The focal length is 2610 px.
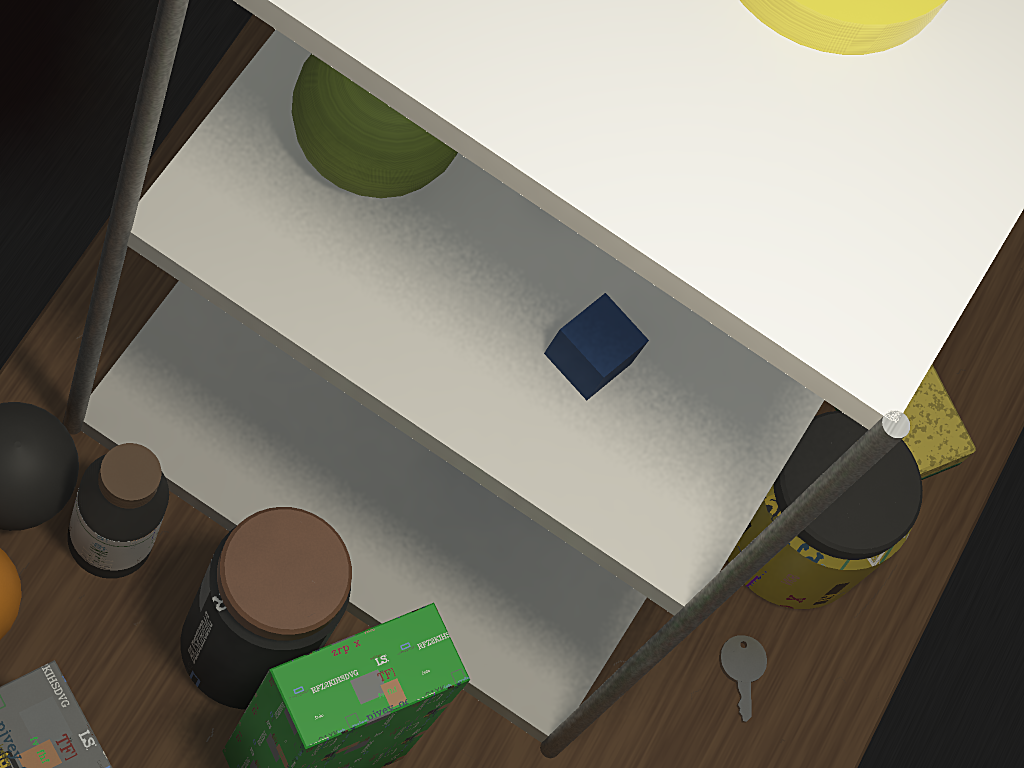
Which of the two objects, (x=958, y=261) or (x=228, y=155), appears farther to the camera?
(x=228, y=155)

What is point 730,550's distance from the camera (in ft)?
3.874

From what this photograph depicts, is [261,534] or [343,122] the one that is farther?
[261,534]

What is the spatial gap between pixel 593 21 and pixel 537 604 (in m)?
0.507

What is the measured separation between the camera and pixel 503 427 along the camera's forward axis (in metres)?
1.176

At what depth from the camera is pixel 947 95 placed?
100.1cm

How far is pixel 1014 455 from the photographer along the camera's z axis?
2.312 meters

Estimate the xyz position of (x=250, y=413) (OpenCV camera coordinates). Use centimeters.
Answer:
(-14.2, 1.6, 141.4)

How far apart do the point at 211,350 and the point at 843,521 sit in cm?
35.4

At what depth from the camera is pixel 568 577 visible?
1423 mm

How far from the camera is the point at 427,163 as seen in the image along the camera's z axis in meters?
1.157

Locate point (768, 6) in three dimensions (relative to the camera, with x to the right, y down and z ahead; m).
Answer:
(0.097, -0.142, 0.983)

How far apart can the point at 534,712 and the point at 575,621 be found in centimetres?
5.7

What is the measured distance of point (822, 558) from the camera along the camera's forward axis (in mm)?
1388

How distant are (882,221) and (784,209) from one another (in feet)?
0.126

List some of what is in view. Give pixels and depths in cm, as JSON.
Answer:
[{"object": "jar", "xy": [264, 602], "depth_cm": 124.4}, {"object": "block", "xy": [596, 346], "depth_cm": 116.9}]

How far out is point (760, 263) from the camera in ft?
3.132

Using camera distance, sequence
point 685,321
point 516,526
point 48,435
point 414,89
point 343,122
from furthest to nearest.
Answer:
point 516,526 → point 48,435 → point 685,321 → point 343,122 → point 414,89
